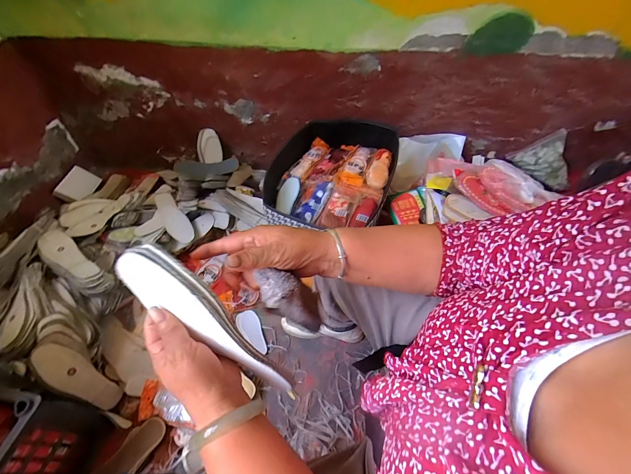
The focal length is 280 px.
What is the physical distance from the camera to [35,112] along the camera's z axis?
1047mm

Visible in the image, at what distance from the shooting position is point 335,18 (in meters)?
0.846

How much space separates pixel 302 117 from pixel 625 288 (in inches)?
45.32

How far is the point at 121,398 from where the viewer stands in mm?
695

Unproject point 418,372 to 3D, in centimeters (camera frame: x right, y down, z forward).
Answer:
(9.8, 12.8, 26.7)

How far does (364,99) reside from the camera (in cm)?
107.9

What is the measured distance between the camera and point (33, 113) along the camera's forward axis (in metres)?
1.037

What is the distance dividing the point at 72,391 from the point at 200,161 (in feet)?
2.863

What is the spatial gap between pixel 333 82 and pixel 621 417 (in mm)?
1127

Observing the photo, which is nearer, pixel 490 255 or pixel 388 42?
pixel 490 255

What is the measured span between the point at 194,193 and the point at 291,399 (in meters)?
0.744

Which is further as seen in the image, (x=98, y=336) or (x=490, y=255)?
(x=98, y=336)

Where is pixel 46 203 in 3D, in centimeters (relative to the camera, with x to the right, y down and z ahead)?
(-103.6, -12.9, 108.2)

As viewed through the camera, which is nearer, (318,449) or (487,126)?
(318,449)

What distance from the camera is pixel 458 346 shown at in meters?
0.249

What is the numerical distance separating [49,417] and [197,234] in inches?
21.49

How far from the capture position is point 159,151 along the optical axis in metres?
1.279

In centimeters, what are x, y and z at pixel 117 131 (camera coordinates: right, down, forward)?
(-85.3, -45.4, 121.1)

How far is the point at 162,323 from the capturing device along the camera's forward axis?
288 millimetres

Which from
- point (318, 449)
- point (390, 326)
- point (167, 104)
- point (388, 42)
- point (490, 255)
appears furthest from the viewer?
point (167, 104)

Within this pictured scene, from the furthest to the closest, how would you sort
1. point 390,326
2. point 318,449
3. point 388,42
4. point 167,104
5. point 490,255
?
point 167,104, point 388,42, point 318,449, point 390,326, point 490,255

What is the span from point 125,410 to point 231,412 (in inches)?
24.49

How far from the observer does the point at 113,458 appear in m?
0.642
